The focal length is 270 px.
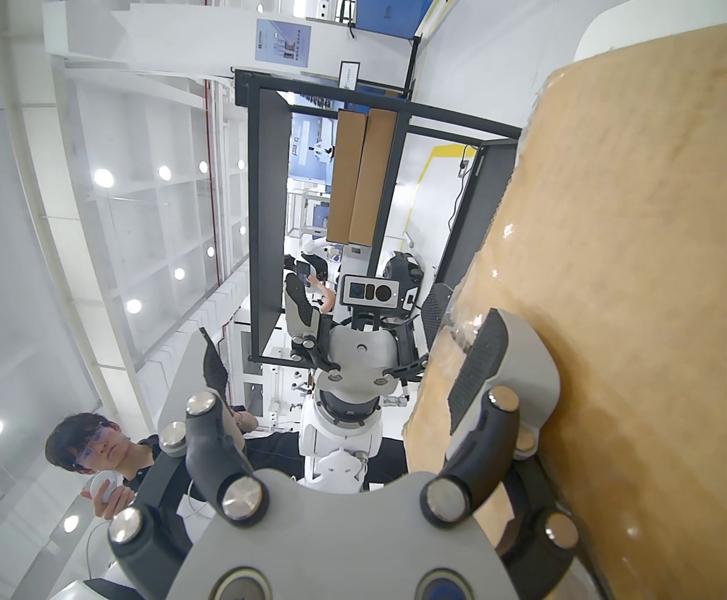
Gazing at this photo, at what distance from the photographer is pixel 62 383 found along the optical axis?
2.995 m

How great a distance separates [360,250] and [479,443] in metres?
0.675

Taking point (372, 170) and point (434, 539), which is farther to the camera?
point (372, 170)

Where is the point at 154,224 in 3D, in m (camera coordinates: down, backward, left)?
(-1.048, -4.074, 3.170)

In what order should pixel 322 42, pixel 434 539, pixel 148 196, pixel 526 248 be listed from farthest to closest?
pixel 148 196 → pixel 322 42 → pixel 526 248 → pixel 434 539

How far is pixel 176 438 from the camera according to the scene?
0.070 m

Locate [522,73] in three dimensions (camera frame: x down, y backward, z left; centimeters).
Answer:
(-103.9, -123.2, -75.1)

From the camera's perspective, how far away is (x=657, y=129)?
0.230 feet

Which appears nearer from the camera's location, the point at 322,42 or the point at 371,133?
the point at 371,133

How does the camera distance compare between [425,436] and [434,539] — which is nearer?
[434,539]

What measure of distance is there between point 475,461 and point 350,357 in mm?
161

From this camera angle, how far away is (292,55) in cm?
298.5

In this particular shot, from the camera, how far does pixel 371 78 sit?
3.065 metres

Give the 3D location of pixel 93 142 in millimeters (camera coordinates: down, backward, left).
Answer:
(-1784, -2993, 3179)

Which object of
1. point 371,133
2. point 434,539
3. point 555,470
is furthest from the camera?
point 371,133

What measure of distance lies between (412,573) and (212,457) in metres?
0.049

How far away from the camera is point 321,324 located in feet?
0.710

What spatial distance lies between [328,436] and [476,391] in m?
0.249

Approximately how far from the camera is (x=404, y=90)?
10.122 feet

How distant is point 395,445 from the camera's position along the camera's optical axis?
36.92 inches

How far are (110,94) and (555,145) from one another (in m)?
4.957

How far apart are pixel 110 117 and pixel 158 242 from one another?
1.745 m

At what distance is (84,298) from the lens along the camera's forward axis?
10.024ft
